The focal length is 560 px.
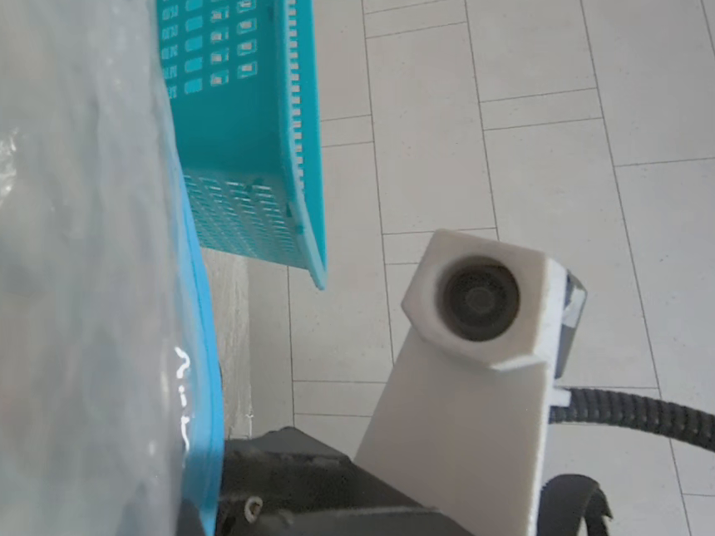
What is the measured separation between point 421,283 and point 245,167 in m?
0.10

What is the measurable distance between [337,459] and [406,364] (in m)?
0.04

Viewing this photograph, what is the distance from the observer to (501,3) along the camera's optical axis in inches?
32.55

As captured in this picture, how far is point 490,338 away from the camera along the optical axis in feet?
0.59

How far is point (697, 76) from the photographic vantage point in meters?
0.81

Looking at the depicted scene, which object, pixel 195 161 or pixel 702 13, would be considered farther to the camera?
pixel 702 13

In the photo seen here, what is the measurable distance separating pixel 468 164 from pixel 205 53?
58.5 centimetres

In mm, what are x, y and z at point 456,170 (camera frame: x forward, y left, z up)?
(791, -116, 119)

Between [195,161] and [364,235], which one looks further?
[364,235]

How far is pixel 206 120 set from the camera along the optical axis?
241mm

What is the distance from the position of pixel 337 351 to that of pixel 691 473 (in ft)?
1.18

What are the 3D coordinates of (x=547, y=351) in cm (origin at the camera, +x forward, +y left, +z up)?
(18.0, -4.7, -2.0)

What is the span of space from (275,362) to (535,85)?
47.1 centimetres

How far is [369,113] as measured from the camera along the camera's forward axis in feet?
2.63

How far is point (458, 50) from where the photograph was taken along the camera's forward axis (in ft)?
2.68

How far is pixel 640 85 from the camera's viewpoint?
80.9 cm

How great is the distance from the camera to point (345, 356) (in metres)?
0.75

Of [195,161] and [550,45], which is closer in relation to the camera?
[195,161]

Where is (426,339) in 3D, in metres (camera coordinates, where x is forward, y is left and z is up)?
(0.187, -0.018, -0.020)

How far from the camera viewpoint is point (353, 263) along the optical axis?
0.77 metres

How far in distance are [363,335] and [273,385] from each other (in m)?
0.13
